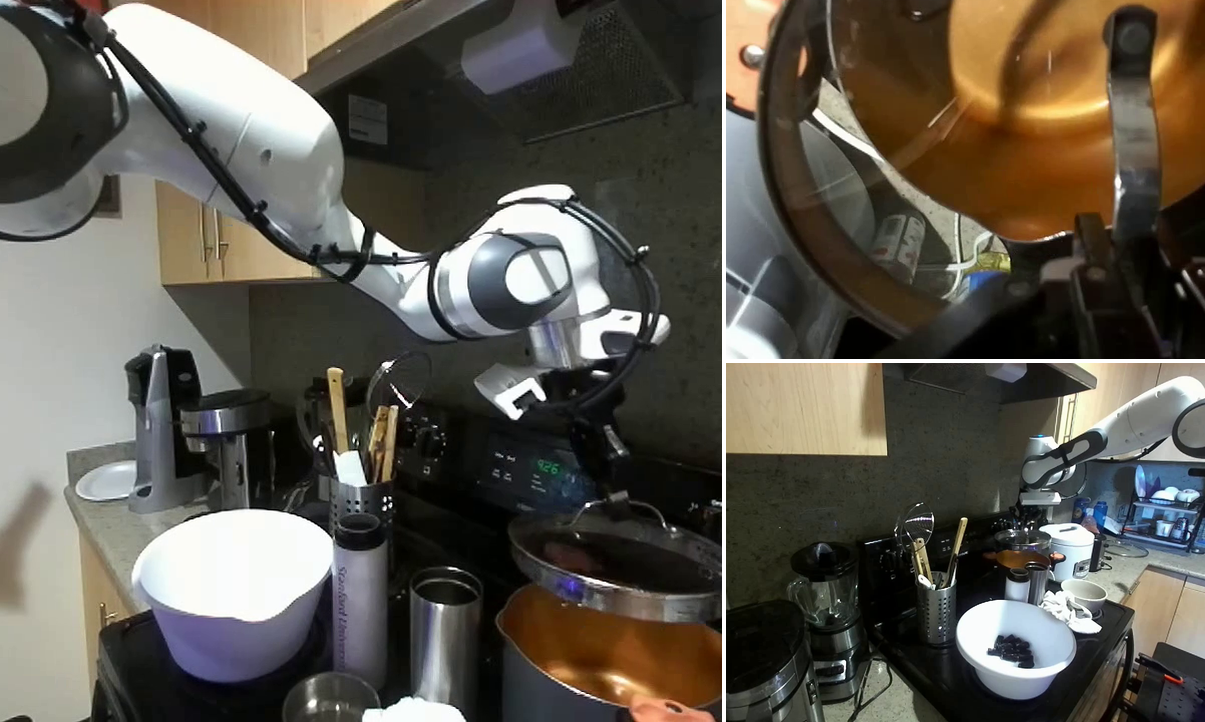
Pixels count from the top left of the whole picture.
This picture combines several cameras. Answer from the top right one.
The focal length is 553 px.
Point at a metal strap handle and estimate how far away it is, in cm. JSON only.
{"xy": [1135, 142], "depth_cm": 15.4}
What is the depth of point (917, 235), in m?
0.549
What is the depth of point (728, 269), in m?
0.336
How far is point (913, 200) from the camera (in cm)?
56.3
